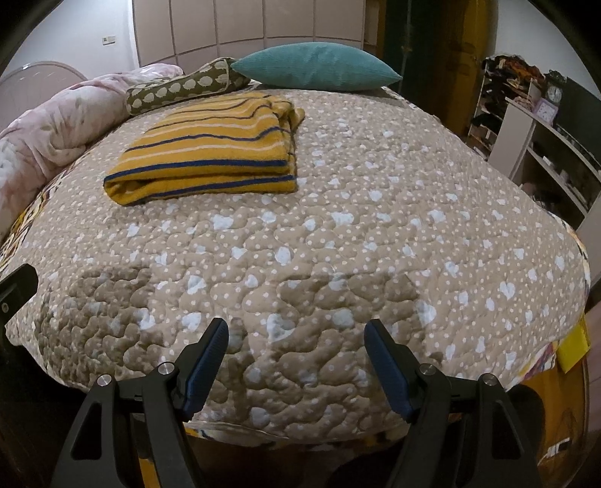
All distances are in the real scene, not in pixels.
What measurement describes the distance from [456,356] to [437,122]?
1.628 ft

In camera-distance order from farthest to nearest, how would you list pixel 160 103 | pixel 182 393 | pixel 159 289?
pixel 160 103 > pixel 159 289 > pixel 182 393

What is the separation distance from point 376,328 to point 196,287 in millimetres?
117

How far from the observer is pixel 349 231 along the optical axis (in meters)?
0.18

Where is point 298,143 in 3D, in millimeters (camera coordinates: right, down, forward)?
(-2, -129, 281)

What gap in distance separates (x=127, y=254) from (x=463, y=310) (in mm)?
274

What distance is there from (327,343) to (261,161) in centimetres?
15.2

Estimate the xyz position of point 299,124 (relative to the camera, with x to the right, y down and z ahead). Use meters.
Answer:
(-0.001, -0.184, 0.327)

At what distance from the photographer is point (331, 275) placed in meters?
0.15

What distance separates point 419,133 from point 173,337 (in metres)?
0.44

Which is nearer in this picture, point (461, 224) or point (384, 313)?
point (384, 313)

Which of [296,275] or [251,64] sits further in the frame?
[251,64]

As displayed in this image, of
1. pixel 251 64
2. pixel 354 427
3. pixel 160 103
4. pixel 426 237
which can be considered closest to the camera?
pixel 354 427

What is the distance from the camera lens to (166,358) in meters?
0.12

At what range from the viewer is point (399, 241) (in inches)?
6.84

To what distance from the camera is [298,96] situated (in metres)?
0.46

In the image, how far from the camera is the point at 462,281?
149 mm

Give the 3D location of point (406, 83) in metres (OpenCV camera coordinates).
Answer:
(1.402, -2.152, 2.323)

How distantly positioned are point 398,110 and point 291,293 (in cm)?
47.5

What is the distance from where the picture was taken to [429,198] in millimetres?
209

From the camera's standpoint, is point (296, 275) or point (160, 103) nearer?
point (296, 275)

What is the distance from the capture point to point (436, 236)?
0.584 ft

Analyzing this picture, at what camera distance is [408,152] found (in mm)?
278
